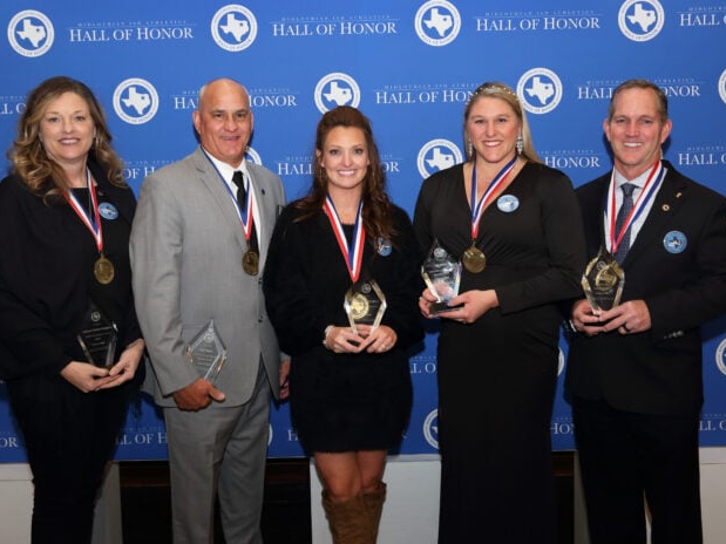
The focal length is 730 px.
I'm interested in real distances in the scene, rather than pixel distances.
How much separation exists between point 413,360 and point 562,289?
1748mm

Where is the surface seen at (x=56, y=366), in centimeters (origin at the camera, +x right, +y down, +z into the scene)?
(-107, 33, 253)

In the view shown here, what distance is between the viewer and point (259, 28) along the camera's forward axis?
13.0 feet

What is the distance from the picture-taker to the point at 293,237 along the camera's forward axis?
107 inches

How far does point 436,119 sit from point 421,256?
1468 millimetres

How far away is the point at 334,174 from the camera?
2.73 metres

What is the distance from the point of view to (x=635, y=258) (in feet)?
9.11

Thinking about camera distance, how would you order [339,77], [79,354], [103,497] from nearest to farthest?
1. [79,354]
2. [103,497]
3. [339,77]

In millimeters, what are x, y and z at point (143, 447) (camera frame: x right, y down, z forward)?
(-1311, 1048, 4324)

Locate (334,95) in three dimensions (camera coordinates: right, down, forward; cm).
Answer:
(-16, -98, 404)

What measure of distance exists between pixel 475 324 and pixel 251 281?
0.89m

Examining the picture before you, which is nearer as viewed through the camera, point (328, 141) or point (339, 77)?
point (328, 141)

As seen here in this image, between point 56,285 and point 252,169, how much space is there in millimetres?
959

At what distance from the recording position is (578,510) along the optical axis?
11.9 ft

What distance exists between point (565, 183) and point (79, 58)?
2753mm

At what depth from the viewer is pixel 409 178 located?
4.15 m

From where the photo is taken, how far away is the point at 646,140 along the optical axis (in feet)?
9.26

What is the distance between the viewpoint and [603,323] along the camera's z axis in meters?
2.77

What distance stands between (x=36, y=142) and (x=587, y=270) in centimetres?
210

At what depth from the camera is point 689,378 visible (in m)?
2.81

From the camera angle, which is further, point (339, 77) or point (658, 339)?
point (339, 77)

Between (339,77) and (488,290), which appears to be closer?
(488,290)

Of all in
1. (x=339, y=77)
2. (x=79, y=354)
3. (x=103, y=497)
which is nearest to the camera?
(x=79, y=354)
